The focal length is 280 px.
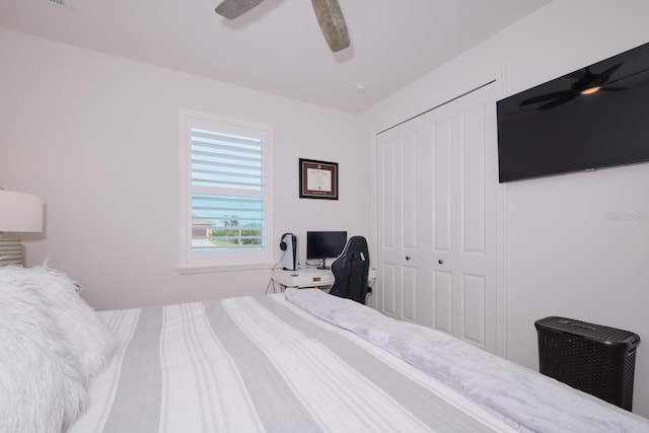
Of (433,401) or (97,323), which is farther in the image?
(97,323)

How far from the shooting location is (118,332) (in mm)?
1292

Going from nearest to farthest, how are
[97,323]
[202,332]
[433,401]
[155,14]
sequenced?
[433,401] < [97,323] < [202,332] < [155,14]

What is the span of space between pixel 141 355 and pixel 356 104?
3166 millimetres

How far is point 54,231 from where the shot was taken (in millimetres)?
2174

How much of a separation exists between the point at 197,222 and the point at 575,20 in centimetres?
317

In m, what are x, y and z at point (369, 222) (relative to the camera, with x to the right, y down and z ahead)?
(0.55, 0.07, 3.45)

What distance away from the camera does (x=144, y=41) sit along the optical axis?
221 centimetres

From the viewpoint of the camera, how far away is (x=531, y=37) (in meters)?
1.95

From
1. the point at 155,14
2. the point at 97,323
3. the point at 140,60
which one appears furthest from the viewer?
the point at 140,60

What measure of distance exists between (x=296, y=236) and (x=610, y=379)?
2446mm

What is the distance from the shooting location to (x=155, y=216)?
252cm

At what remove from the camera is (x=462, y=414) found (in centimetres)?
69

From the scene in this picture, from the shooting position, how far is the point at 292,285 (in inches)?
105

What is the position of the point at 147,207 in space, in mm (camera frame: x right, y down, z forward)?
(-1555, -80, 2494)

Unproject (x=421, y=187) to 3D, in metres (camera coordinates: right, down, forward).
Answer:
(0.95, -0.29, 2.78)

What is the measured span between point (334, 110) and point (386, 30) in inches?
56.3

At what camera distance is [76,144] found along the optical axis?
7.42 ft

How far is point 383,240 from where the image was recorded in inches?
129

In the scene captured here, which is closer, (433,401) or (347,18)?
(433,401)

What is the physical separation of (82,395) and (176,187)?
2.17m

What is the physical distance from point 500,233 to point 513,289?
16.1 inches

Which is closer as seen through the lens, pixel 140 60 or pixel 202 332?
pixel 202 332
